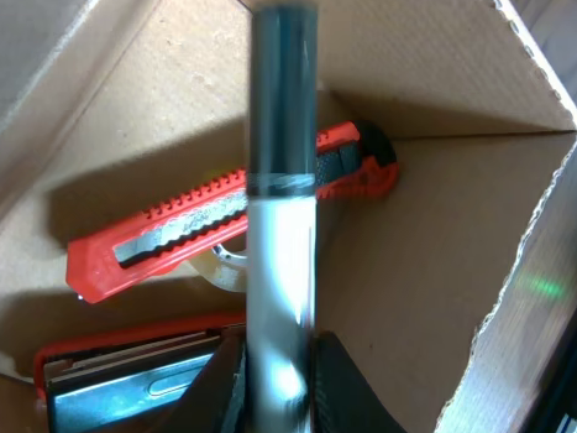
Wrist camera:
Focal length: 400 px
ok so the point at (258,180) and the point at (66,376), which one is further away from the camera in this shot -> the point at (66,376)
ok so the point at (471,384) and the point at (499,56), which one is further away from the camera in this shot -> the point at (471,384)
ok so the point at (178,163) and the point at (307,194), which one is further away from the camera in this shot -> the point at (178,163)
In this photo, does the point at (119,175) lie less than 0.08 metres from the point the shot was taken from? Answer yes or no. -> no
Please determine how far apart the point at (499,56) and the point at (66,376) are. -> 0.175 metres
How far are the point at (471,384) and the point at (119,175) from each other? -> 0.276 metres
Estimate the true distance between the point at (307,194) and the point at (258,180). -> 0.010 metres
